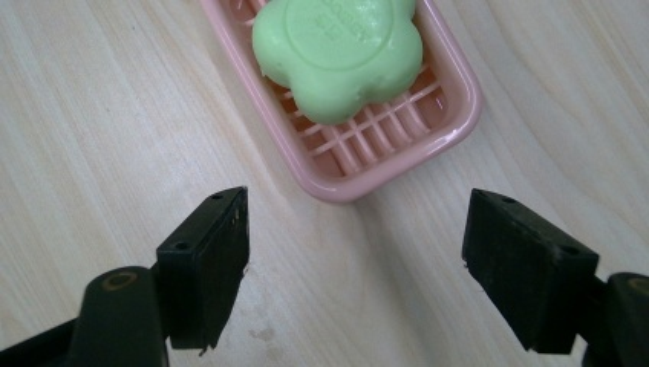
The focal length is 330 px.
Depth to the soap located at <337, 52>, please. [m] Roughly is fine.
0.12 meters.

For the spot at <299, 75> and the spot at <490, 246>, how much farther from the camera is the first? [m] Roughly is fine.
0.03 meters.

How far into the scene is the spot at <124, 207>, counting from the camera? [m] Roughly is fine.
0.17 meters.

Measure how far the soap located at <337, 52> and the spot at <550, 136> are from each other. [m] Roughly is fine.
0.12 meters.

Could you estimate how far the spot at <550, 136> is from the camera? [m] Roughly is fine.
0.16 meters.

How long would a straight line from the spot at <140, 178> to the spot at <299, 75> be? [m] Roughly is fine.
0.11 meters.

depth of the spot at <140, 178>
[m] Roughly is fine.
0.17 meters.

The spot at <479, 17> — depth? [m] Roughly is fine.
0.17 meters.

